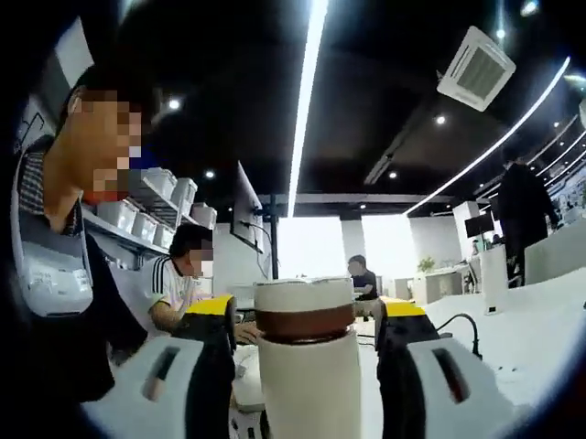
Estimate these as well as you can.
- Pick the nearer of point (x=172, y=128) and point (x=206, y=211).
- Point (x=172, y=128).
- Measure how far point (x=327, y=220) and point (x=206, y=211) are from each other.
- 290 cm.
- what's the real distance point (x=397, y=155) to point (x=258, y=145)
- 239 cm.
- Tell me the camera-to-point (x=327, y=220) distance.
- 483 cm.
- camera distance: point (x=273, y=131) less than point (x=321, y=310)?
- No.
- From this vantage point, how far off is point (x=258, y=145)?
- 277 cm.
